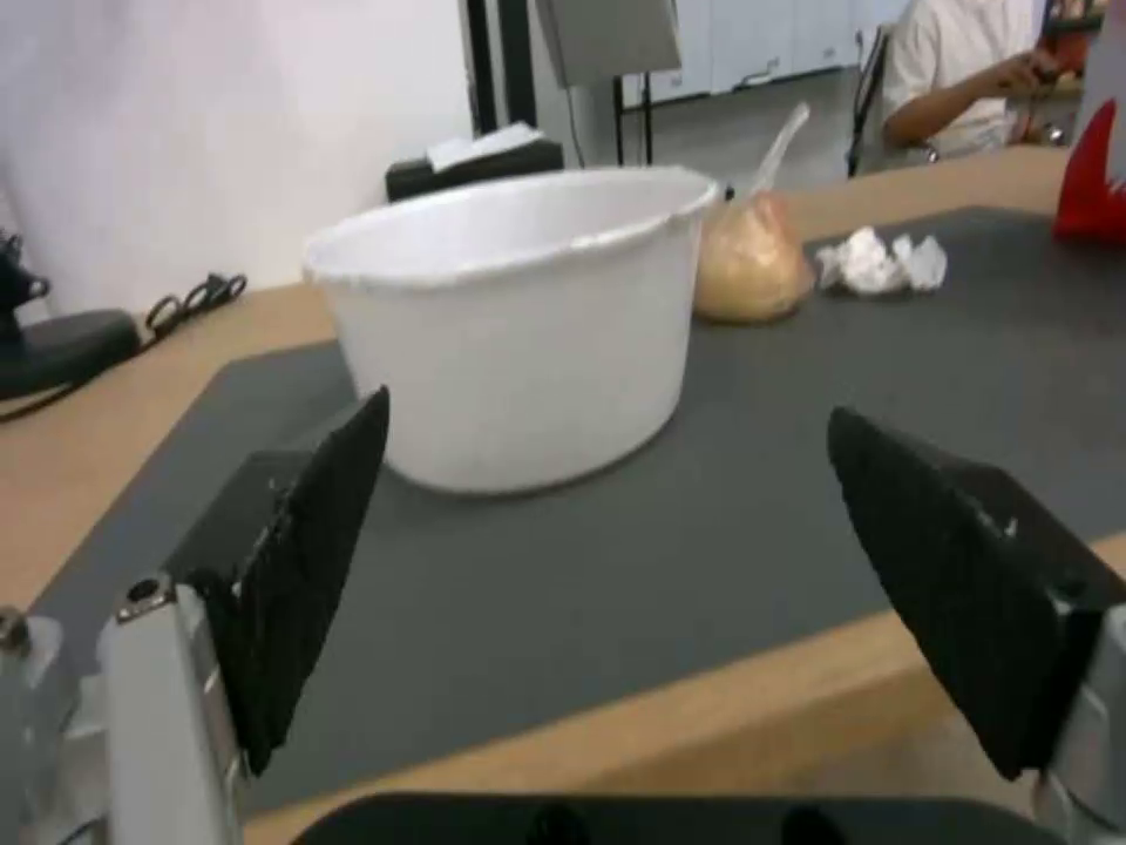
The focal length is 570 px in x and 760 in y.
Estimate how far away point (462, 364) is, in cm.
24.7
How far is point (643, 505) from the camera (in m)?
0.257
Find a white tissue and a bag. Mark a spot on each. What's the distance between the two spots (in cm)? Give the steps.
White tissue: at (862, 265), depth ≈ 42.2 cm
Bag: at (1092, 201), depth ≈ 46.9 cm
Offset across the image ≈ 22.5 cm
Depth offset = 46.9 - 42.2 = 4.7 cm
Straight-line distance = sqrt(offset across the image^2 + depth offset^2) = sqrt(22.5^2 + 4.7^2) = 23.0 cm
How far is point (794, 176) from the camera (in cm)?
321.3
